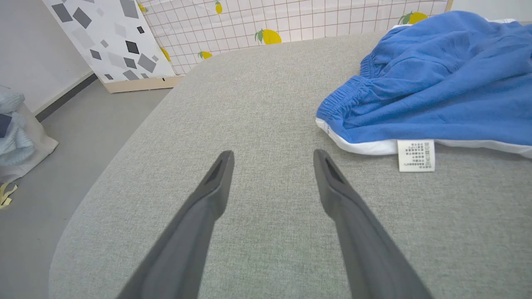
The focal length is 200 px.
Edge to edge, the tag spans 3.0 cm.
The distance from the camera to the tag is 17.0 cm.
